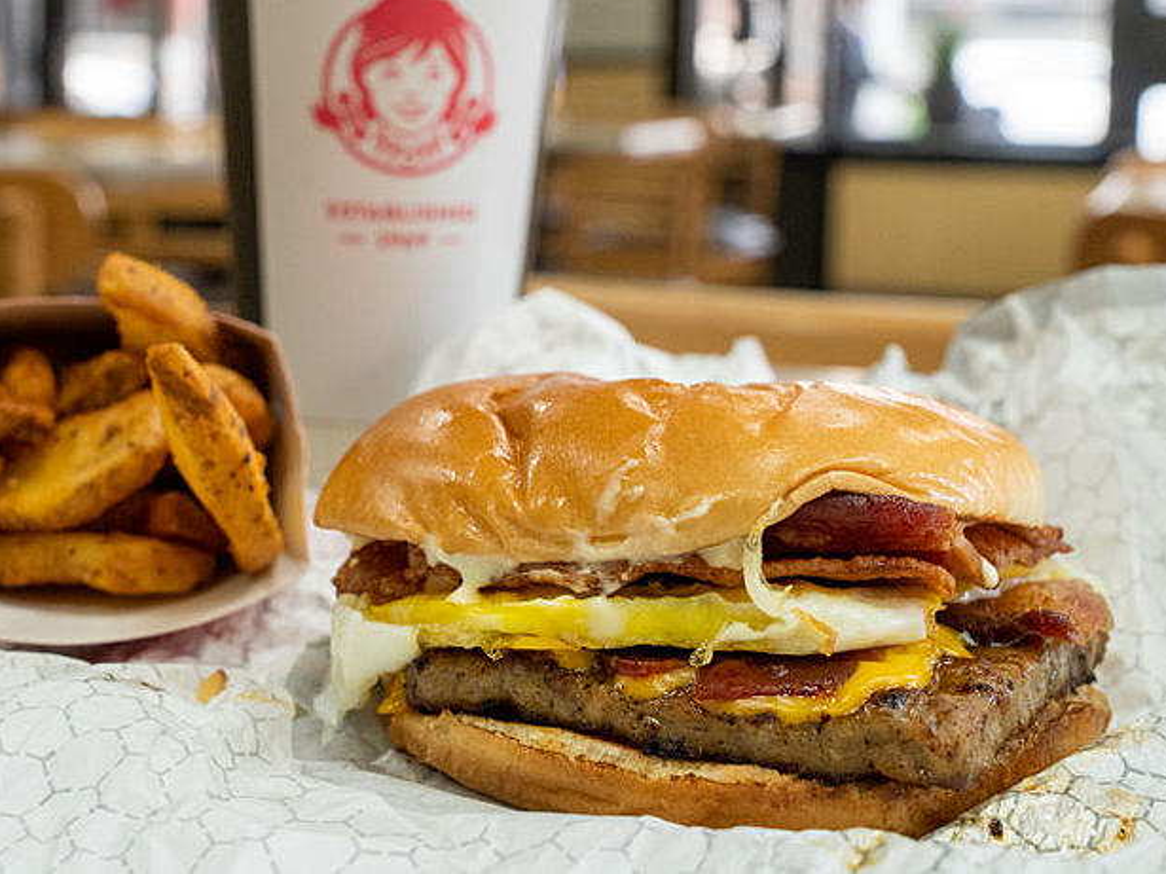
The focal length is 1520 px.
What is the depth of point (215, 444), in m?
0.227
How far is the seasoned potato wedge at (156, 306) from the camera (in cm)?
25.4
